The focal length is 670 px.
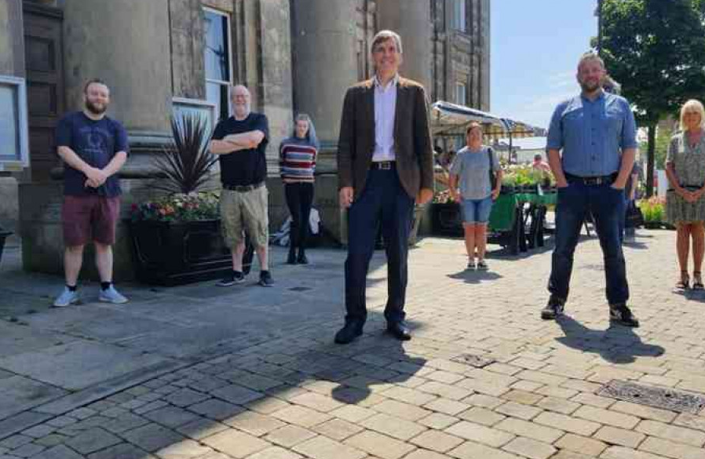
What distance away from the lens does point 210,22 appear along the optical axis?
40.5 ft

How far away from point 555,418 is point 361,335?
5.90 feet

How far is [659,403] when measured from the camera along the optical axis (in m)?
3.24

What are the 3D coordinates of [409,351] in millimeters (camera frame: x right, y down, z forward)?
(359, 772, 4231)

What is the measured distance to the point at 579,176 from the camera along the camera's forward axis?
512 centimetres

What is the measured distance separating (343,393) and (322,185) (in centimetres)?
705

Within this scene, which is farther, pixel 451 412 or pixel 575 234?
pixel 575 234

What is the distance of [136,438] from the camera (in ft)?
9.58

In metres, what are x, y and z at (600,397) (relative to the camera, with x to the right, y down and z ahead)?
(1.24, 0.84, 3.34)

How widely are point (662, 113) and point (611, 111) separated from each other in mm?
22812

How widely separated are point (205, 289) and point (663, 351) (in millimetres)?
4051

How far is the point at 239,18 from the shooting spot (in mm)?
12522

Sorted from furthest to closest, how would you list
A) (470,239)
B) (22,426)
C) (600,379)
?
1. (470,239)
2. (600,379)
3. (22,426)

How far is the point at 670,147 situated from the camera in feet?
22.7

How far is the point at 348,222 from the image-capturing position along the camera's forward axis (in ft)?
15.5

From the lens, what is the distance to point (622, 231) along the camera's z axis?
17.6 feet

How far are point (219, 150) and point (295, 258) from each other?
7.77 ft

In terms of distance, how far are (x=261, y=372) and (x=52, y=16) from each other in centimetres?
923

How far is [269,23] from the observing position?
42.3 feet

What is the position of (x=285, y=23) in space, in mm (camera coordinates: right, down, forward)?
(-1333, -4084, 13290)

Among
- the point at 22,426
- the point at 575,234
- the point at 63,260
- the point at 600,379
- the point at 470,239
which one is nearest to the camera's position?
the point at 22,426

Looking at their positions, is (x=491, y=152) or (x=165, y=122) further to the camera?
(x=491, y=152)
